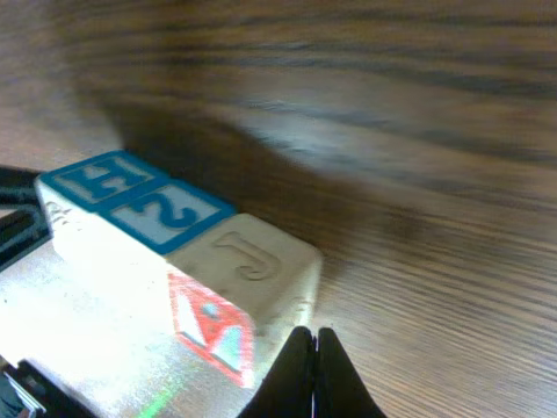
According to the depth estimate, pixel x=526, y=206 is 3in from the camera.
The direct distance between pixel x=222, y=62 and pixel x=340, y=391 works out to 3in.
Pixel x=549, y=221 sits 3in from the camera.
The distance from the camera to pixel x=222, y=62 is 4in.
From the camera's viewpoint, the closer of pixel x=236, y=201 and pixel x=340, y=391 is pixel x=340, y=391.
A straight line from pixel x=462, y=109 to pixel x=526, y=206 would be 1in long.
